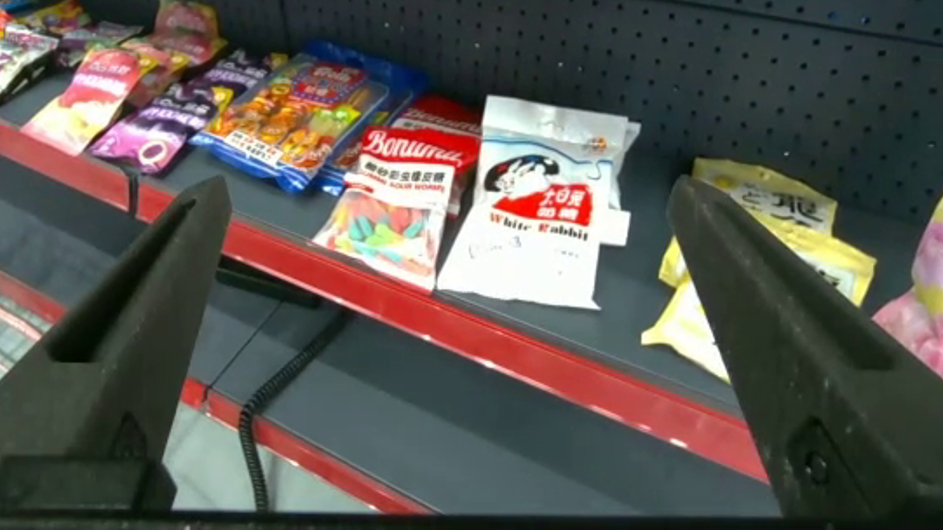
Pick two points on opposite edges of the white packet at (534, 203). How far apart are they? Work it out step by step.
True size ≈ 12.6 cm
Endpoints: (474, 189), (608, 221)
Size in pixels = √((608 - 474)² + (221 - 189)²) = 138 px
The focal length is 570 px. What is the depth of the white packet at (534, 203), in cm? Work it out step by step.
Distance from the camera = focal length × true size / size in pixels = 570 × 12.6 / 138 = 52.0 cm
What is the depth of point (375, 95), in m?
0.685
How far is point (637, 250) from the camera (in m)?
0.546
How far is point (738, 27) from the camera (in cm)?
53.8
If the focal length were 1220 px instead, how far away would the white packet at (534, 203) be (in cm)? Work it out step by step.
Distance from the camera = focal length × true size / size in pixels = 1220 × 12.6 / 138 = 111.4 cm
